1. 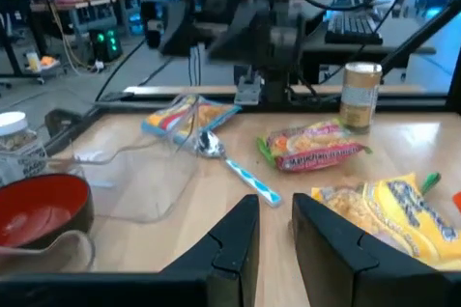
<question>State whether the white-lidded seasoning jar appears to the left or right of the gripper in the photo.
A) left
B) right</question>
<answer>A) left</answer>
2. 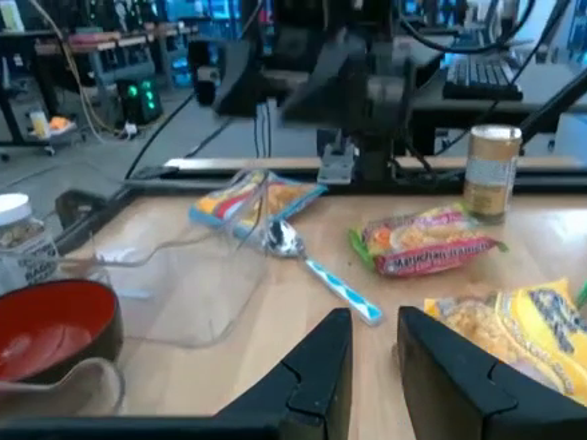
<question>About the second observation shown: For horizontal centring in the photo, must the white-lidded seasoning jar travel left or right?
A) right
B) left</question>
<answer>A) right</answer>
